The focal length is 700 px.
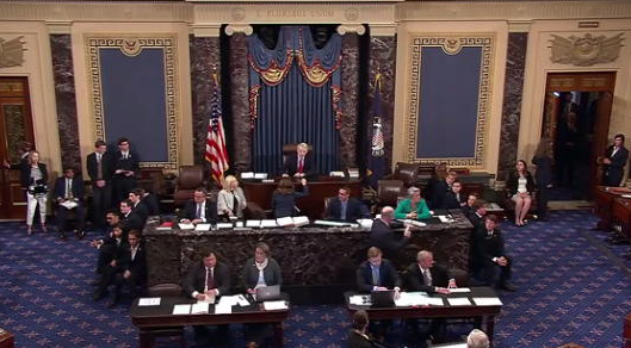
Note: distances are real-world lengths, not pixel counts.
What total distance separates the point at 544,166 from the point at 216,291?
7.37 metres

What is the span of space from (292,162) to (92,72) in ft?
13.4

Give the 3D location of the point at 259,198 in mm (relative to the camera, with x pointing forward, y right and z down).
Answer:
(12400, -996, 434)

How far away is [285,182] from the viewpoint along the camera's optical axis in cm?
1079

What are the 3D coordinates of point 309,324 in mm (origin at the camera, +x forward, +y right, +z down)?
(9280, -80, 2003)

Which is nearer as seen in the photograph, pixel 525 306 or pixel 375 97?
pixel 525 306

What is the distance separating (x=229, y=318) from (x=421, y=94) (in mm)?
6947

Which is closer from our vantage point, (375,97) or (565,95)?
(375,97)

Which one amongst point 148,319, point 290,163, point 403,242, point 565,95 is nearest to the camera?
point 148,319

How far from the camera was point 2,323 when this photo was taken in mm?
9198

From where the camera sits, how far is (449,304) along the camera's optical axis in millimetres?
8306

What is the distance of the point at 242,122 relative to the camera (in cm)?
1295

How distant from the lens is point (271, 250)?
31.7 feet

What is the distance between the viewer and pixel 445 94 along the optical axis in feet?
44.2

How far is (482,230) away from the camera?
33.1 feet

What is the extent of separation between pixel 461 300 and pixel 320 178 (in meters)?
4.78

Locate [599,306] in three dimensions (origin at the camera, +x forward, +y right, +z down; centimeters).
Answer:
(983, 395, 185)

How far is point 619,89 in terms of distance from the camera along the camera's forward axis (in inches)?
533

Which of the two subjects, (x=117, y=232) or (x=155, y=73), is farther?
(x=155, y=73)

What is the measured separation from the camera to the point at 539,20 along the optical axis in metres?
13.2

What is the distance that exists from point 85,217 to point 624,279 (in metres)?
9.16

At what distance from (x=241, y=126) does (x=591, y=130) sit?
8.17 m

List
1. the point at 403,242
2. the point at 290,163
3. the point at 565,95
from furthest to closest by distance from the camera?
the point at 565,95
the point at 290,163
the point at 403,242
